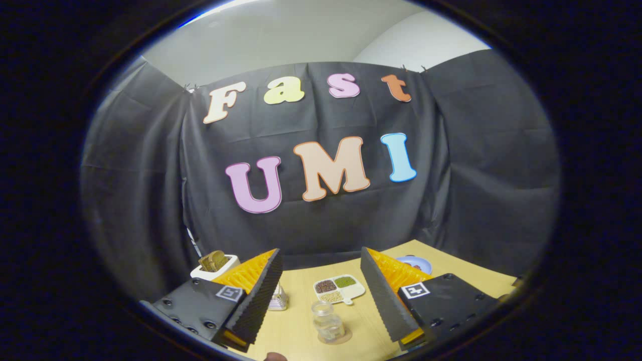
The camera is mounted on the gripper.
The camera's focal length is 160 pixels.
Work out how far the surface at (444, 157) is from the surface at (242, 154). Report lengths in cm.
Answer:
Best guess: 113.1 cm.
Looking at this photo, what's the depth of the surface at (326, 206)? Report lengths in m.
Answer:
It's 0.751 m away.
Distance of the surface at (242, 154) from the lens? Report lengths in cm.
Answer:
It's 70.1 cm away.
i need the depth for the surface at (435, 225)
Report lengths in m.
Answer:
The camera is 0.830 m from the surface at (435, 225).
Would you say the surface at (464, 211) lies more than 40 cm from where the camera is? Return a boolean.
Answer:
True
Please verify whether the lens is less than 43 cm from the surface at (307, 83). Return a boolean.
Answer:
False
